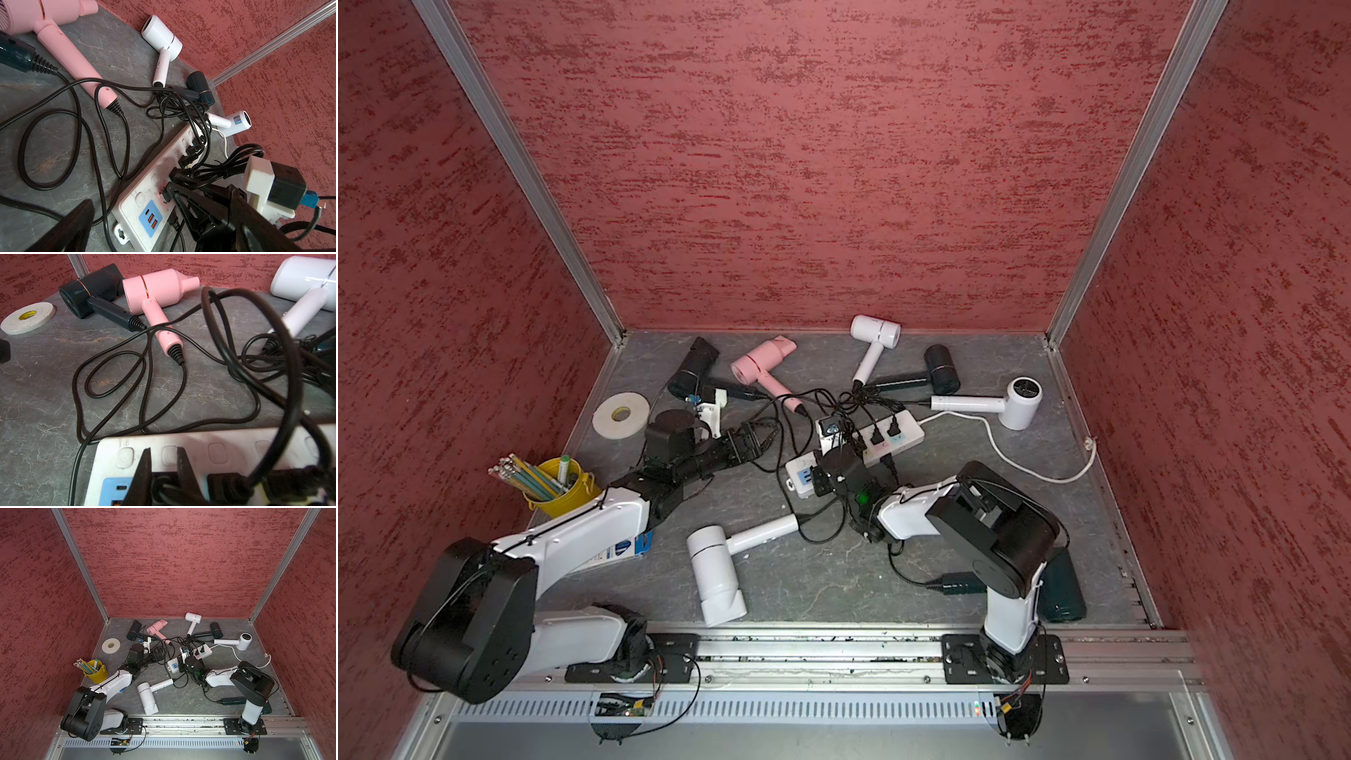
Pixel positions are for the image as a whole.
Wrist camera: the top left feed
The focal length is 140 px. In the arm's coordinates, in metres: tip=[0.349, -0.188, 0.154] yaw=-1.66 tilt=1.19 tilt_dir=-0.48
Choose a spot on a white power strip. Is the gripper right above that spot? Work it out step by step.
White power strip: pixel (128, 209)
Where the gripper would land: (86, 213)
Error right in the picture: about 0.043 m
Error up in the picture: about 0.003 m
Picture right, in the arm's axes = (cos(yaw), sin(yaw)) = (cos(-1.66), sin(-1.66)) = (-0.089, -0.996)
Picture up, in the arm's axes = (-sin(yaw), cos(yaw)) = (0.996, -0.089)
Move = error right * picture right + error up * picture up = 0.043 * (-0.089, -0.996) + 0.003 * (0.996, -0.089) = (-0.001, -0.043) m
Goal = tip + move = (0.349, -0.188) + (-0.001, -0.043) = (0.348, -0.231) m
Length of the move = sqrt((-0.001)^2 + (-0.043)^2) = 0.043 m
Lined up (within 0.02 m)? 0.043 >= 0.02, so no
